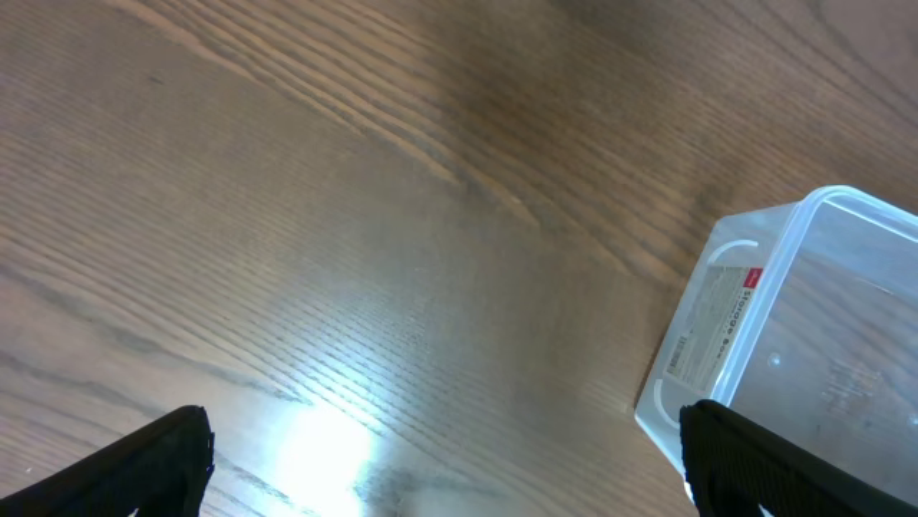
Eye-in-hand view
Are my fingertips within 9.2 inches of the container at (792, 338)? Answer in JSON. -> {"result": false}
